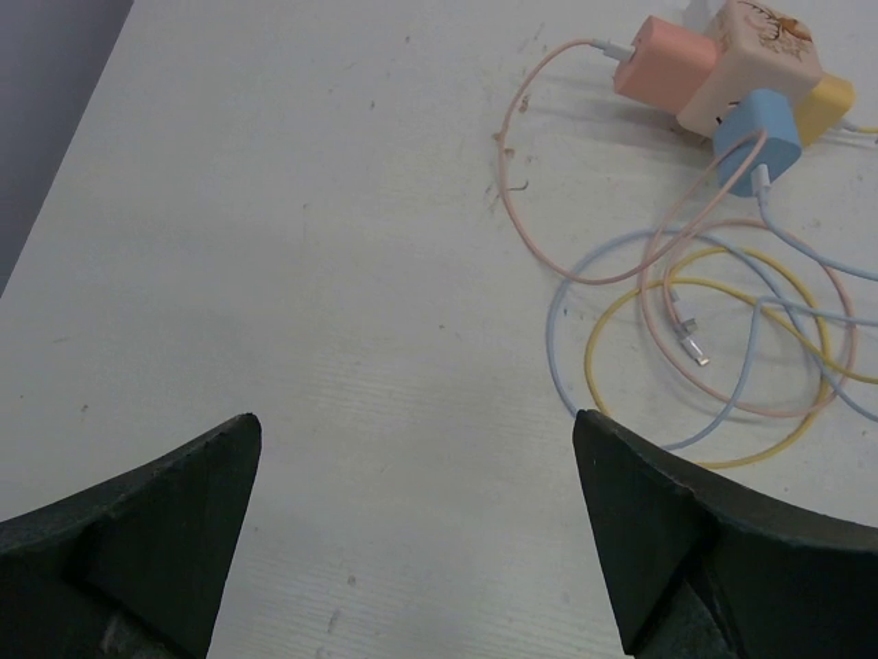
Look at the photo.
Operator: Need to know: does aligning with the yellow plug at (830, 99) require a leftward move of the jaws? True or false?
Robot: false
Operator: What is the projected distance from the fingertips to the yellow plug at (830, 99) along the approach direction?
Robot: approximately 0.241 meters
